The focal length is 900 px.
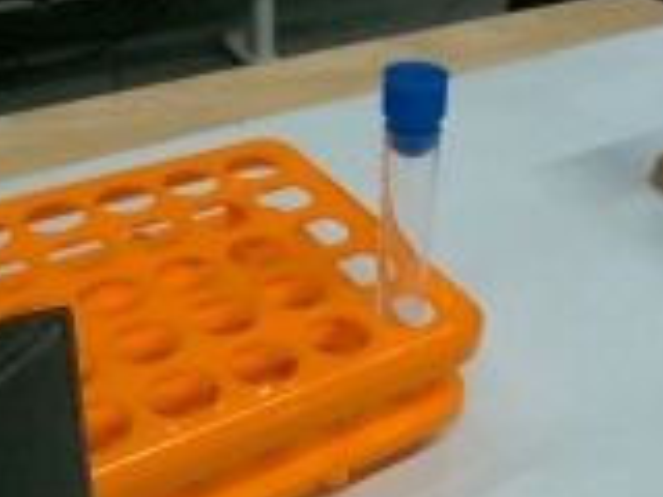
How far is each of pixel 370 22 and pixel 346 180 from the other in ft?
6.225

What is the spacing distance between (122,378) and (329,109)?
260 mm

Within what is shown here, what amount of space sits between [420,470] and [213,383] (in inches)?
3.00

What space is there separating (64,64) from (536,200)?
171.3 cm

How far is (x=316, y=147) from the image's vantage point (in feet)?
1.406

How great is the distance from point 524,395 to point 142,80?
170.6cm

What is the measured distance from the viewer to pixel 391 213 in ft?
0.775

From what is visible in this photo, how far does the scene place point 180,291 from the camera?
0.257m

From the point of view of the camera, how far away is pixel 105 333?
0.241 metres

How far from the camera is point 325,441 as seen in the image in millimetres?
242

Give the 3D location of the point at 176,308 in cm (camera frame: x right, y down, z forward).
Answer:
(-4.2, 1.7, 25.1)

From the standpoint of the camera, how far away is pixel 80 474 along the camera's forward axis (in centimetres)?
8.7

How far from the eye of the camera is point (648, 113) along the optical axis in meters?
0.477

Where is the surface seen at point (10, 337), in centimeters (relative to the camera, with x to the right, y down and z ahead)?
(-2.8, 0.8, 8.2)

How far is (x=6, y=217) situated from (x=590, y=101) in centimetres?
32.1

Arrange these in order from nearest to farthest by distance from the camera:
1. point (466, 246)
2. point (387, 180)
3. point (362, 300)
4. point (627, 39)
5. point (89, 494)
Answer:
point (89, 494) → point (387, 180) → point (362, 300) → point (466, 246) → point (627, 39)

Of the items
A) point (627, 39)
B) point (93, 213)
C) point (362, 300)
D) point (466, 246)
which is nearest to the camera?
point (362, 300)

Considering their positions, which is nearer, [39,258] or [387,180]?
[387,180]

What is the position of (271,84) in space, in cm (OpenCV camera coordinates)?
(-3.3, -9.3, 52.9)

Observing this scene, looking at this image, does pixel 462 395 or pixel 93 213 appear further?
pixel 93 213

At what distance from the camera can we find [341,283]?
26.3 centimetres

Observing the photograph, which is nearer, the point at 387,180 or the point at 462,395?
the point at 387,180

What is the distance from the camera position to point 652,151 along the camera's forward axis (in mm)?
441
